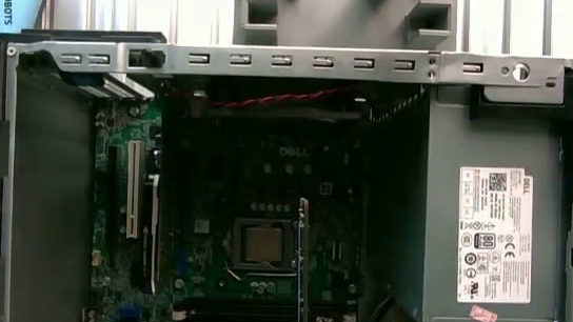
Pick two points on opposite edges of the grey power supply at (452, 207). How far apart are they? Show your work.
Physical size ≈ 13.7 cm
Endpoints: (377, 205), (569, 212)
Size in the image = √((569 - 377)² + (212 - 205)²) = 192 px
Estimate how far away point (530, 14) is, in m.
0.393
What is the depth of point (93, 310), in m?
0.369
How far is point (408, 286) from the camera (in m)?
0.266
